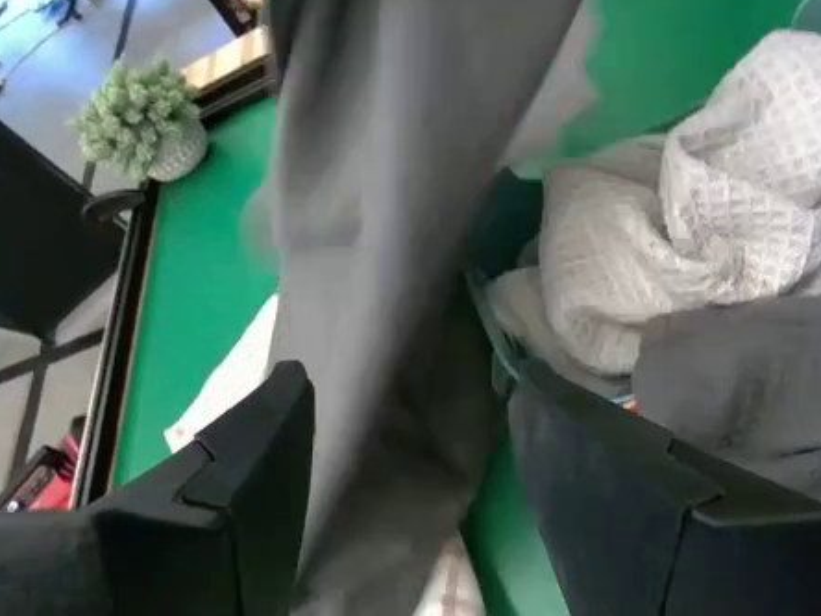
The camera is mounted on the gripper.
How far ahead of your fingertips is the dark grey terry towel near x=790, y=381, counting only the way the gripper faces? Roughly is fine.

roughly 0.11 metres

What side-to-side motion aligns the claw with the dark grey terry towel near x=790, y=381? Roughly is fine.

right by 0.16 metres

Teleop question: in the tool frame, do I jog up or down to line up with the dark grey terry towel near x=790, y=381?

down

